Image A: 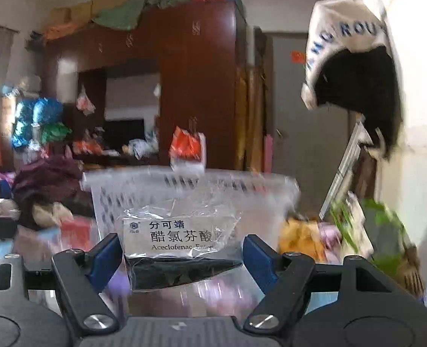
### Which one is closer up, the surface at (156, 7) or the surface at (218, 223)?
surface at (218, 223)

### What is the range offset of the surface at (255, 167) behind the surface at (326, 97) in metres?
1.56

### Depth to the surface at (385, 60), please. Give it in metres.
1.14

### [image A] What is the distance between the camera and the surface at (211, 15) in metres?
2.50

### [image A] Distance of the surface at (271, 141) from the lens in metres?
2.80

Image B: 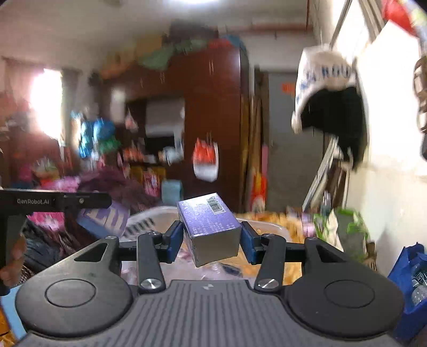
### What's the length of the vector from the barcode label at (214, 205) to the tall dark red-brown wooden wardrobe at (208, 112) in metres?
2.51

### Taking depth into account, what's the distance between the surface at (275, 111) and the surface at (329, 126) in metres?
1.57

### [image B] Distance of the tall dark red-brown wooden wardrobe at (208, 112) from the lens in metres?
2.50

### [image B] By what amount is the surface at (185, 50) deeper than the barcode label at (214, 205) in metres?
2.32

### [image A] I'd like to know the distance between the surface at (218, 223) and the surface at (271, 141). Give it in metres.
2.75

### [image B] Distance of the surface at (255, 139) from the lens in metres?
2.67

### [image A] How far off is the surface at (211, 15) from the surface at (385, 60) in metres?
1.91

